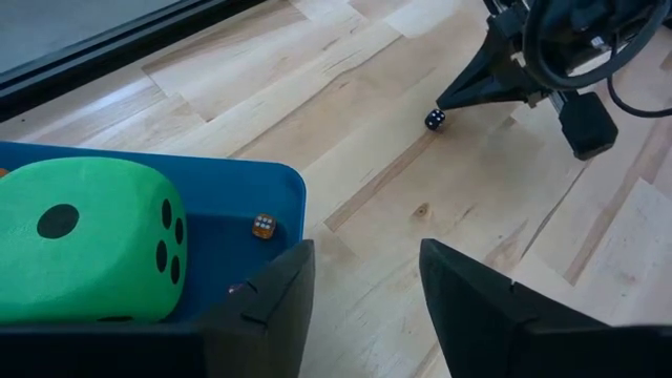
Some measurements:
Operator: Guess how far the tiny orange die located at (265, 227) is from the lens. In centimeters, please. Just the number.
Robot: 24.4
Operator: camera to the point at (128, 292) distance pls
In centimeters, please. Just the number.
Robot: 16.4
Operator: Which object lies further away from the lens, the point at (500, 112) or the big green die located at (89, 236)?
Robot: point at (500, 112)
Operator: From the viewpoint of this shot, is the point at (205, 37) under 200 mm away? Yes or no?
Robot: No
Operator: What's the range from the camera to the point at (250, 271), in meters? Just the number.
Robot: 0.241
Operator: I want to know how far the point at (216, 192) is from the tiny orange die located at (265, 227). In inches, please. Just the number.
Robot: 1.6
